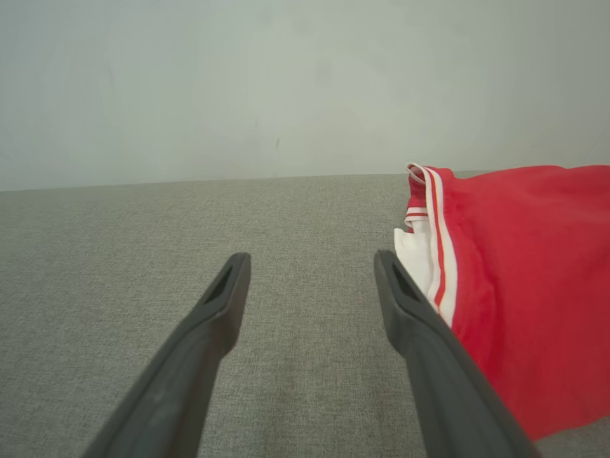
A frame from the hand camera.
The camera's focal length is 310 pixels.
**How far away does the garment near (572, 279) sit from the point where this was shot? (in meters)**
around 0.138m

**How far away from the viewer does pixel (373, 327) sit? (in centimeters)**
around 19.3cm

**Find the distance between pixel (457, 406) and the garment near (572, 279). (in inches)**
around 5.0in

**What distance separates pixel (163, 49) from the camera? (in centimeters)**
around 50.4cm

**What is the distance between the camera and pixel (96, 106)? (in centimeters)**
around 56.1cm

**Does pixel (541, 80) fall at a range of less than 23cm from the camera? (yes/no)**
no

